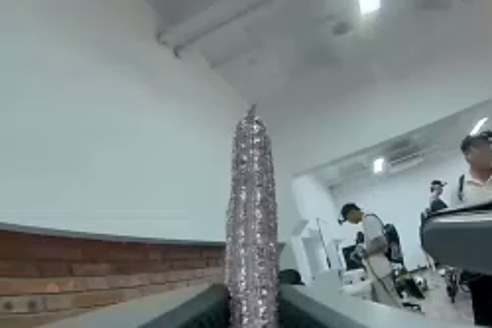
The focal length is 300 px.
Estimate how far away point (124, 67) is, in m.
1.547
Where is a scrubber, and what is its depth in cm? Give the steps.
Pixel: (252, 256)
Edge pixels: (225, 262), (278, 262)
Apparent span = 278 − 225 = 53 px
True span ≈ 1.9 cm
Depth = focal length × true span / apparent span = 300 × 1.9 / 53 = 10.8 cm
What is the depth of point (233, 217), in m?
0.111
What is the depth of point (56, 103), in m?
1.035
